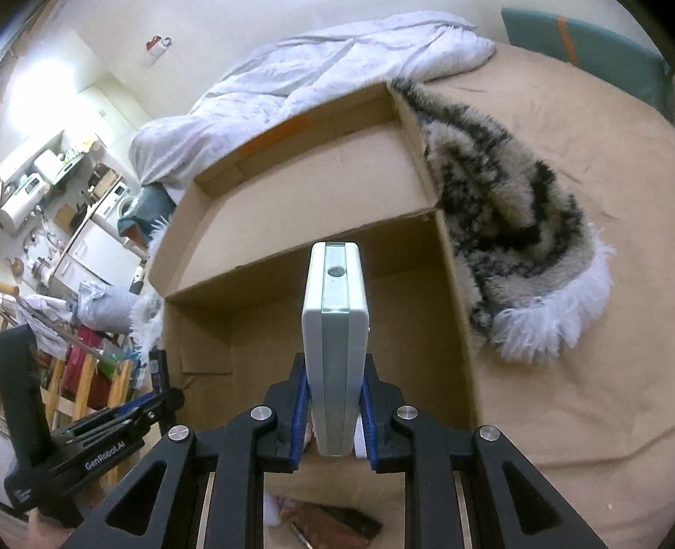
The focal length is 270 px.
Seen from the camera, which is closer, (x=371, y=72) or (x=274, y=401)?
(x=274, y=401)

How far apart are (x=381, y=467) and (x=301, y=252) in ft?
0.519

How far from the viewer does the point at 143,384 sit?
3.992 ft

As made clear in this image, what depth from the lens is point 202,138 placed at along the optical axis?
45.0 centimetres

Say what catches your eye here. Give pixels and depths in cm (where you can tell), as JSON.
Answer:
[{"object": "bed", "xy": [578, 406]}, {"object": "remote", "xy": [334, 353], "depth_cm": 8.4}]

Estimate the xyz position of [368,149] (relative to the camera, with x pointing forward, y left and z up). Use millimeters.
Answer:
(237, -29, 118)

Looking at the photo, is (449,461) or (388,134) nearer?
(449,461)

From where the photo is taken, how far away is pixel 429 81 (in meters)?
0.693

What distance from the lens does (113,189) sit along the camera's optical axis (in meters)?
2.070

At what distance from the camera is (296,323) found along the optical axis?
29.5 centimetres

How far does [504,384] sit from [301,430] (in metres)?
0.216

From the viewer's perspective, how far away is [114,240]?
2.032 m

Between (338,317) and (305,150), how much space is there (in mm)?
279

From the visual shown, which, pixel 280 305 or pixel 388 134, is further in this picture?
pixel 280 305

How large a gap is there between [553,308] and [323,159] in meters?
0.257

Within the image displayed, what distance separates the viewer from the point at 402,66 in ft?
2.194

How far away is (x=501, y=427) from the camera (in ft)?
0.586

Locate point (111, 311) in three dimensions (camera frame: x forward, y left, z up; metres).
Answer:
(1.372, 1.555, -0.221)
